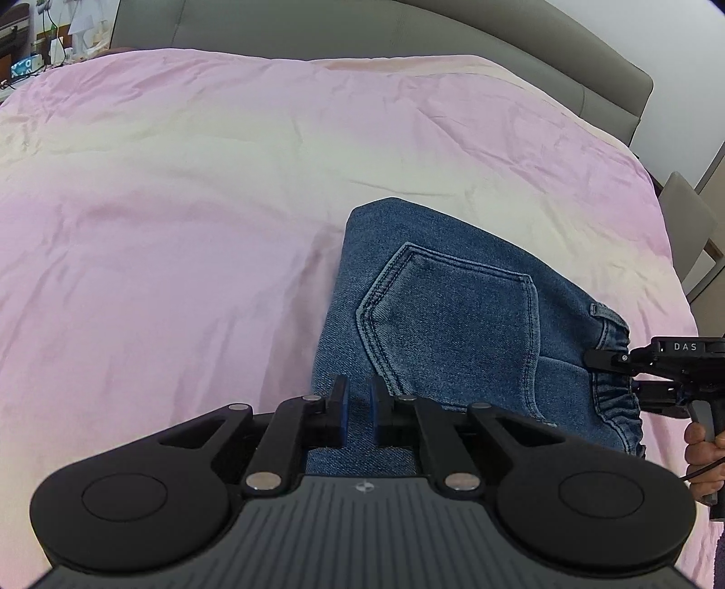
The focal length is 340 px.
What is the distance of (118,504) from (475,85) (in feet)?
2.70

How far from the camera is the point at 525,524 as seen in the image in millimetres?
44

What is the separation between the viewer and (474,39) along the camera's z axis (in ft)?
2.35

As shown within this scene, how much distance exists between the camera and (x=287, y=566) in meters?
0.04

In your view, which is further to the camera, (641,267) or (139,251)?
(641,267)

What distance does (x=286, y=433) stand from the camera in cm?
7.9

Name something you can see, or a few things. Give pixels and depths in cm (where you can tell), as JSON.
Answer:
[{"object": "pink bed cover", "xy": [181, 204], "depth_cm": 27.5}, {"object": "grey padded headboard", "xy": [453, 41], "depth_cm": 71.5}, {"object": "chair", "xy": [688, 226]}, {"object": "blue denim pants", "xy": [453, 326]}]

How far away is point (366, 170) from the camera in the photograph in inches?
15.47

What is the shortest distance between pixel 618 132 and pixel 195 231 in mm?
1337

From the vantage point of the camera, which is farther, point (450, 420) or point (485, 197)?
point (485, 197)

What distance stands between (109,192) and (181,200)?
9.2 centimetres

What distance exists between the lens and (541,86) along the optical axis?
30.83 inches

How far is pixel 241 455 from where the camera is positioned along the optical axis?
7.7 centimetres

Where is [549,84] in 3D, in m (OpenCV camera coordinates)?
(0.564, -0.681, 0.782)

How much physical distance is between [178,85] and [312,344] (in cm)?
52.4

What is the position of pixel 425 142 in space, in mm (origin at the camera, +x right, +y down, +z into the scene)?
(87, -254, 492)

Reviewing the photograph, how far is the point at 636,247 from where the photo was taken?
0.55 m

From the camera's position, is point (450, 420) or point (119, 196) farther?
point (119, 196)
